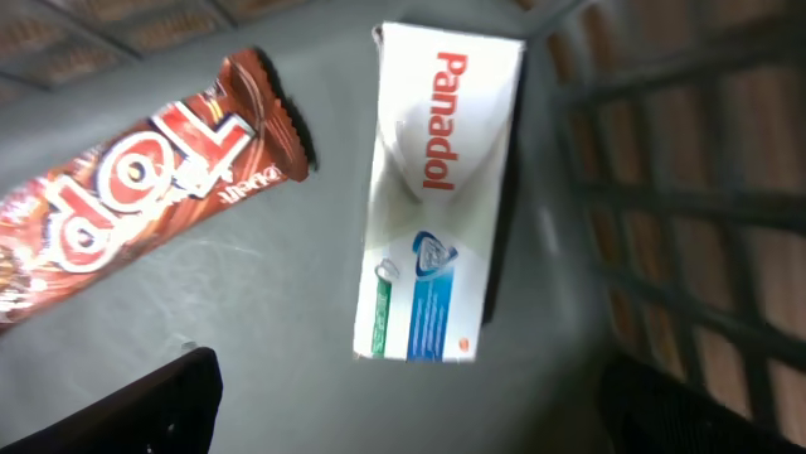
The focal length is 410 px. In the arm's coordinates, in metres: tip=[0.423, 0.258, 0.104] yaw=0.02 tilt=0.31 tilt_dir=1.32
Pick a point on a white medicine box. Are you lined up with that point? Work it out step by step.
White medicine box: at (435, 191)
Spot straight below the gripper: (390, 293)
Offset right in the picture ≈ 0.016 m
Offset up in the picture ≈ 0.039 m
Picture right, in the arm's axes = (cos(yaw), sin(yaw)) = (cos(0.02), sin(0.02)) = (1.000, 0.020)
Picture up, in the arm's axes = (-sin(yaw), cos(yaw)) = (-0.020, 1.000)
Move = offset right × picture right + offset up × picture up = 0.016 × (1.000, 0.020) + 0.039 × (-0.020, 1.000) = (0.015, 0.039) m
Target = tip + move = (0.423, 0.258) + (0.015, 0.039) = (0.438, 0.297) m
Distance to move = √(0.015² + 0.039²) = 0.042 m
Lined up (within 0.02 m)? 0.042 ≥ 0.02, so no
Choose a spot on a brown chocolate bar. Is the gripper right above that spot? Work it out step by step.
Brown chocolate bar: at (139, 191)
Spot straight below the gripper: (390, 293)
Offset right in the picture ≈ -0.091 m
Offset up in the picture ≈ 0.038 m
Picture right, in the arm's axes = (cos(yaw), sin(yaw)) = (cos(0.02), sin(0.02)) = (1.000, 0.020)
Picture up, in the arm's axes = (-sin(yaw), cos(yaw)) = (-0.020, 1.000)
Move = offset right × picture right + offset up × picture up = -0.091 × (1.000, 0.020) + 0.038 × (-0.020, 1.000) = (-0.092, 0.036) m
Target = tip + move = (0.423, 0.258) + (-0.092, 0.036) = (0.331, 0.294) m
Distance to move = √((-0.092)² + 0.036²) = 0.099 m
Lined up (within 0.02 m)? 0.099 ≥ 0.02, so no
